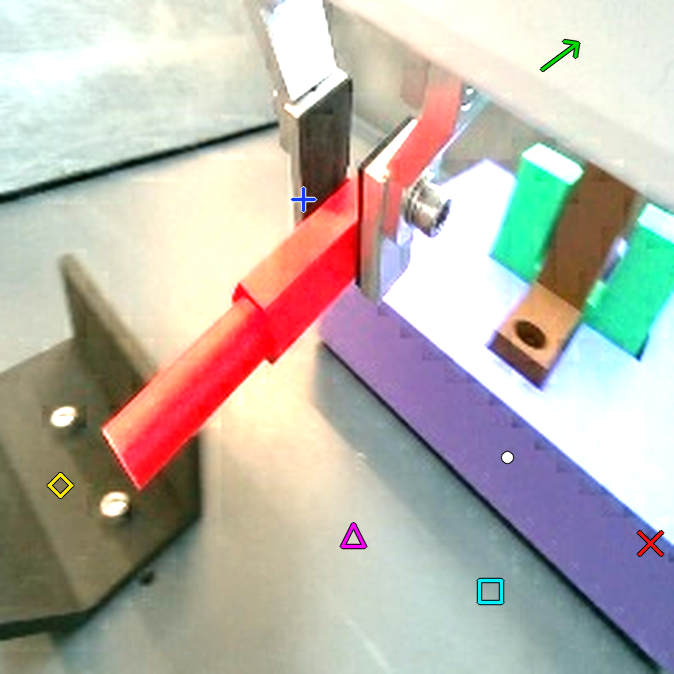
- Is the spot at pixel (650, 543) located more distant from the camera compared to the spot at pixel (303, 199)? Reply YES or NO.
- YES
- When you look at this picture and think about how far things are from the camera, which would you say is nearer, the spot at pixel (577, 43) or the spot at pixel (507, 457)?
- The spot at pixel (577, 43)
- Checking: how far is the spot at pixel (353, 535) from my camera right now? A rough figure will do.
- 0.22m
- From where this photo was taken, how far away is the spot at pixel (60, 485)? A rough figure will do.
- 0.20m
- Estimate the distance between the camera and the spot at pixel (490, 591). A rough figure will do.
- 0.22m
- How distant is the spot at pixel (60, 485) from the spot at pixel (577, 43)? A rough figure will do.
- 0.23m
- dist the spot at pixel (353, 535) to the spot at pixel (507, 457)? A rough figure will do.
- 0.08m
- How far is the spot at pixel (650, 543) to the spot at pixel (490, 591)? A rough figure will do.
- 0.07m
